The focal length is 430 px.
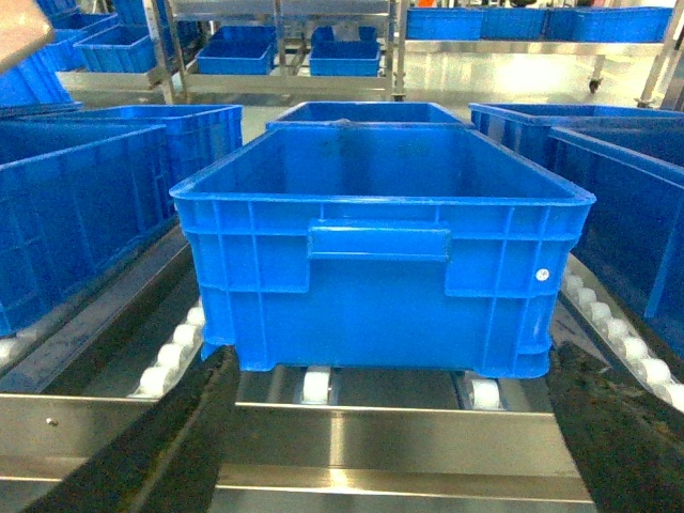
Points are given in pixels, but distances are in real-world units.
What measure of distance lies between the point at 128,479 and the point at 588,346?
1.391 ft

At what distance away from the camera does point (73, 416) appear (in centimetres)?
33.5

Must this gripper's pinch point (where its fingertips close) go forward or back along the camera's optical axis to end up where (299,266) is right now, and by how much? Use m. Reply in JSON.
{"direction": "forward", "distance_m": 0.235}

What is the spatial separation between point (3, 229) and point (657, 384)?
0.630m

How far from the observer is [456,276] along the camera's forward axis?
33.5cm

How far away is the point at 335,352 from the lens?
37.2 cm

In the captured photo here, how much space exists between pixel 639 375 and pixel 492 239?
22.4 centimetres

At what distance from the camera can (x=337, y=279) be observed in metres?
0.340

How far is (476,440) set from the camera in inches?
13.02

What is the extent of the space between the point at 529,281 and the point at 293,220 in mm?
189

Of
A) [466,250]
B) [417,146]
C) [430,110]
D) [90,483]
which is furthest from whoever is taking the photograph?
[430,110]

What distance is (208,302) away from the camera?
1.170 ft

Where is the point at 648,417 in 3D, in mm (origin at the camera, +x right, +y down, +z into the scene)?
(52, 27, 74)

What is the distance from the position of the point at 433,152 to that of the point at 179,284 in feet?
1.456

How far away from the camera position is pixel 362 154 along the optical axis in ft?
2.323

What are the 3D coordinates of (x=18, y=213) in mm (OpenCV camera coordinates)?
(-329, -52, 420)

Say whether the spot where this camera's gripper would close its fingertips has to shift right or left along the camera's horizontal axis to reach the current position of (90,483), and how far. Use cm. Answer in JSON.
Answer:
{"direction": "left", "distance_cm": 4.6}

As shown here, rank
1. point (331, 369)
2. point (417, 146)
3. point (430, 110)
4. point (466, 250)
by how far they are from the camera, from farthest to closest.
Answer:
point (430, 110) > point (417, 146) > point (331, 369) > point (466, 250)

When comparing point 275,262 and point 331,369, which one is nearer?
point 275,262

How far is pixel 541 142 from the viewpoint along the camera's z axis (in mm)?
748

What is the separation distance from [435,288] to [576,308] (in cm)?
27.2

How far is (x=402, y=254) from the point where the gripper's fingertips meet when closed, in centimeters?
21.4

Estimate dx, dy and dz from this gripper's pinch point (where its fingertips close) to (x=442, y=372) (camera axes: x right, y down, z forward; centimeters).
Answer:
(7.7, 7.7, 30.0)

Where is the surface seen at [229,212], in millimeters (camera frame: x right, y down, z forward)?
(-90, -40, 319)

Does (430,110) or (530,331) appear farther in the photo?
(430,110)

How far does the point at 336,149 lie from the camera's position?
70.5 cm

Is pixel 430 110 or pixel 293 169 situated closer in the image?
pixel 293 169
